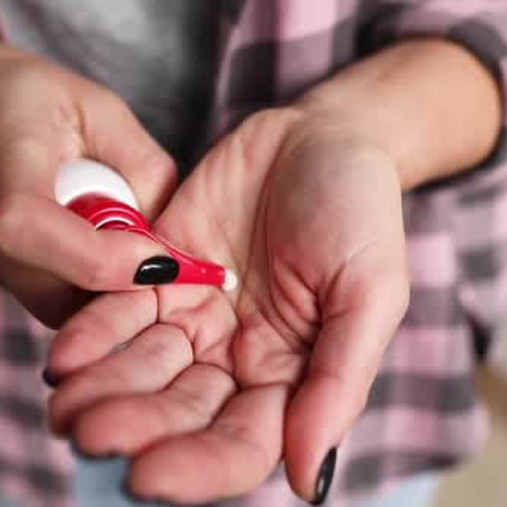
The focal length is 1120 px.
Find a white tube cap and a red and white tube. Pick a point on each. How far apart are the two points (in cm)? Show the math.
White tube cap: pixel (90, 182), depth ≈ 30.6 cm
Red and white tube: pixel (125, 216), depth ≈ 29.8 cm
Difference across the image ≈ 1.4 cm
Depth difference = 30.6 - 29.8 = 0.8 cm
Distance = √(difference across the image² + depth difference²) = √(1.4² + 0.8²) = 1.6 cm
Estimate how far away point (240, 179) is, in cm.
31.6
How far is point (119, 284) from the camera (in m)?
0.28
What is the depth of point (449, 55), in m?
0.33
